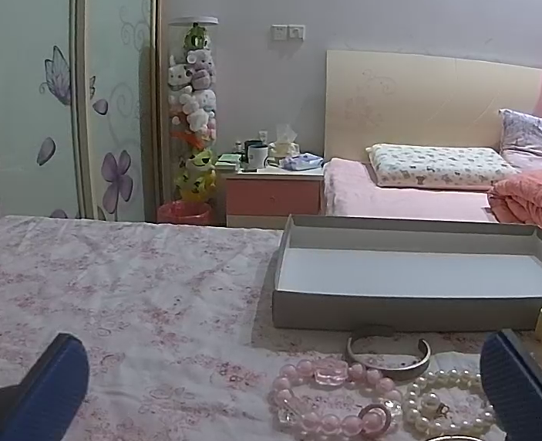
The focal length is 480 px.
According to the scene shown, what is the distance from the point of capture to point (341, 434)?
0.882ft

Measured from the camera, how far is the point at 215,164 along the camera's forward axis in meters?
2.199

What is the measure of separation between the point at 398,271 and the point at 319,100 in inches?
77.65

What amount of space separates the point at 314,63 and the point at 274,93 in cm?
25.3

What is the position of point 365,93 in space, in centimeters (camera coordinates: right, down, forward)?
(46.4, -63.0, 226.0)

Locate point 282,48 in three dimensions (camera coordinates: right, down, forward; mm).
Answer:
(55, -869, 2291)

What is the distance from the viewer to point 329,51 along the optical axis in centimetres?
224.0

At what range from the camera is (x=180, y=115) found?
2.244m

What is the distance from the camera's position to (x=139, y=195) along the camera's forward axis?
2.259m

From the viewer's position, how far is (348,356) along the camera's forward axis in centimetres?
34.8

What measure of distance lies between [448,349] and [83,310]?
318 mm

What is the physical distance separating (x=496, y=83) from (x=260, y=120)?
125.2cm

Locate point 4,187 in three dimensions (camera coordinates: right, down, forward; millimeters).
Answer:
(-754, -88, 1185)

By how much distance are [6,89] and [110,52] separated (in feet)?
2.369

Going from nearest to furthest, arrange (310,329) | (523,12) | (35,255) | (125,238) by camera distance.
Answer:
1. (310,329)
2. (35,255)
3. (125,238)
4. (523,12)

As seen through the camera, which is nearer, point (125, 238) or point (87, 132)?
point (125, 238)

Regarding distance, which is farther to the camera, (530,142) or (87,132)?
(530,142)

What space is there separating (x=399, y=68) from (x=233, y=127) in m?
0.901

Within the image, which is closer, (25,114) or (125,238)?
(125,238)

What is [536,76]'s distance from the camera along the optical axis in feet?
7.054

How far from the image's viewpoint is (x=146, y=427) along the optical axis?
0.269m

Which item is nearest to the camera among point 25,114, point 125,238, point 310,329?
point 310,329

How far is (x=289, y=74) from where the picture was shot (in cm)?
232.6
